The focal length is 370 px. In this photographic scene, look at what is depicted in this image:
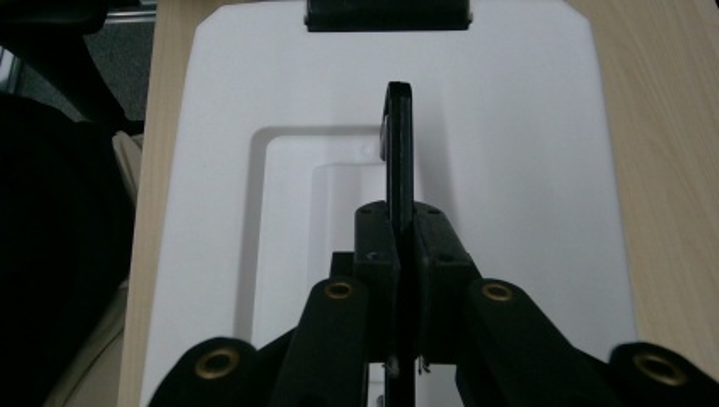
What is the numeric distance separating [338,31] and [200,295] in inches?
4.57

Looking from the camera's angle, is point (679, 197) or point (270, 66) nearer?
point (270, 66)

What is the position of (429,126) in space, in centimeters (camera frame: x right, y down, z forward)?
(2.7, -3.0, 14.3)

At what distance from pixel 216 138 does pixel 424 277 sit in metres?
0.107

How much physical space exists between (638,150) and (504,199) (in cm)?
30.6

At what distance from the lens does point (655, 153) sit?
0.344 meters

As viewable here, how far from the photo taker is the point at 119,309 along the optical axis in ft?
1.303

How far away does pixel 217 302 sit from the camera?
124mm

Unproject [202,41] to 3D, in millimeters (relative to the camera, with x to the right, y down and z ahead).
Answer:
(-68, -71, 160)

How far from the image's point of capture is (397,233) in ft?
0.302

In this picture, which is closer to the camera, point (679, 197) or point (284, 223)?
point (284, 223)

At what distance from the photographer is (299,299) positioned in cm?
12.7

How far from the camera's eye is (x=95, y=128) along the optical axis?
1.511 ft

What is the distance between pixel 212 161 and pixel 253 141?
0.017m

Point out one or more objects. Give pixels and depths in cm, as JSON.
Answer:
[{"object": "thin black handle", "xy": [401, 144], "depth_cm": 9.6}]

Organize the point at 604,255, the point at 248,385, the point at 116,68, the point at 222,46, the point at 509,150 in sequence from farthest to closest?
the point at 116,68 → the point at 222,46 → the point at 509,150 → the point at 604,255 → the point at 248,385

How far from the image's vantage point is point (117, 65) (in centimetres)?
114.0

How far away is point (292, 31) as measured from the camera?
157 mm
